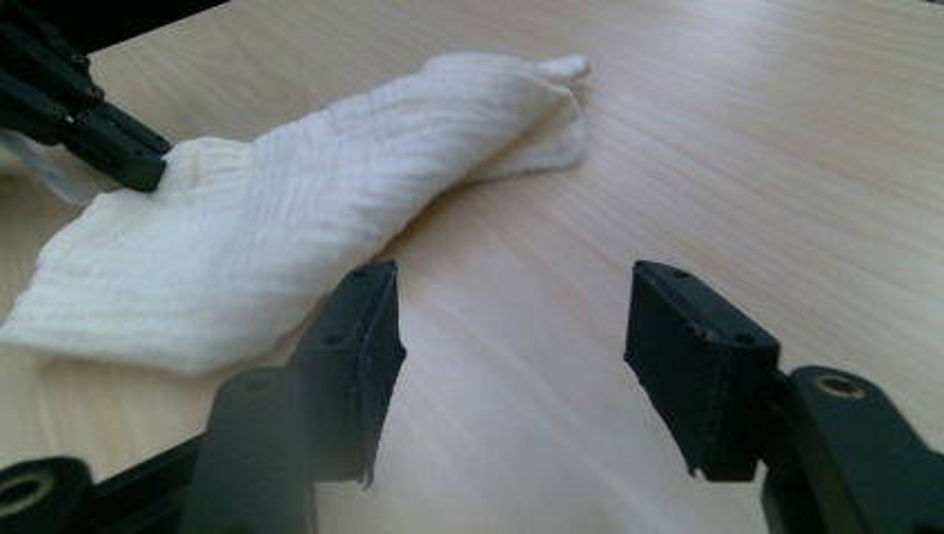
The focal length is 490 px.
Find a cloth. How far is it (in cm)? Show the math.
Location: (310, 210)
Edges: (52, 352), (527, 62)
Apparent span = sqrt((527 - 52)^2 + (352 - 62)^2) = 557 px
Actual span ≈ 23.1 cm
Depth = focal length * actual span / apparent span = 490 * 23.1 / 557 = 20.3 cm
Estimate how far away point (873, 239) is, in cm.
19.3
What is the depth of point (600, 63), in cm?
30.0
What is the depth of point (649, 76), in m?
0.28
